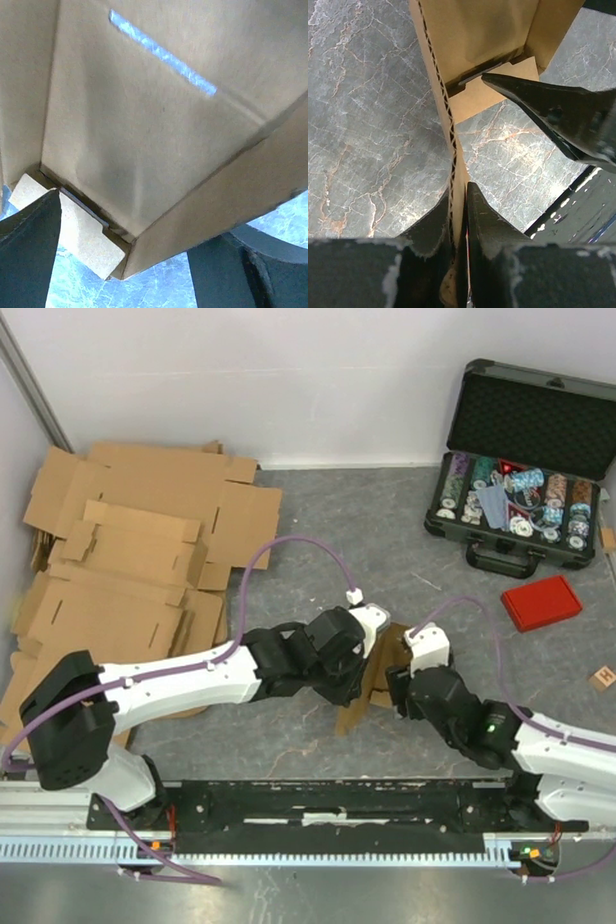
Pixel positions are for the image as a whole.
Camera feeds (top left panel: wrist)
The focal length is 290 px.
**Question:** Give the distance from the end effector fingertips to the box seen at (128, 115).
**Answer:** 1.9 in.

